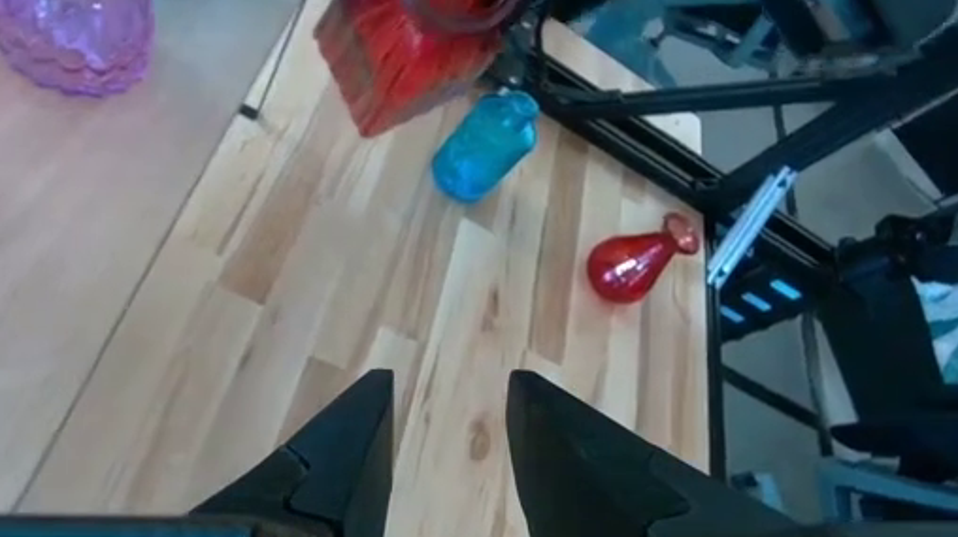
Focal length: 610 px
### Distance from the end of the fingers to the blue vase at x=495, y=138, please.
The gap is 44.7 cm.

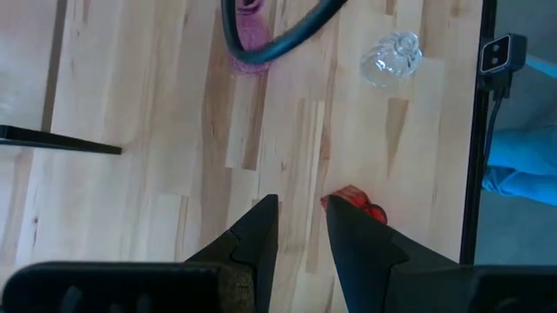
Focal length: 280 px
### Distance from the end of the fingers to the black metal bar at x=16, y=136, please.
The gap is 25.4 cm.

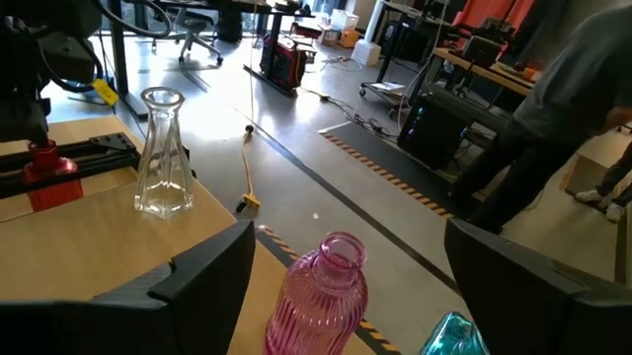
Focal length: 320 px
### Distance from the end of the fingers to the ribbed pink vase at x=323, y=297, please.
The gap is 10.8 cm.

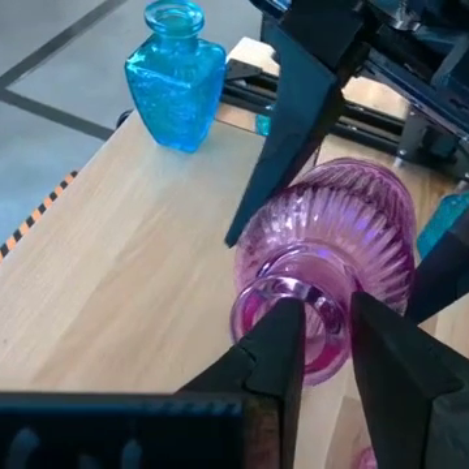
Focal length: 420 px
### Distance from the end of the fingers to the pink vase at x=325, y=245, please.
The gap is 2.1 cm.

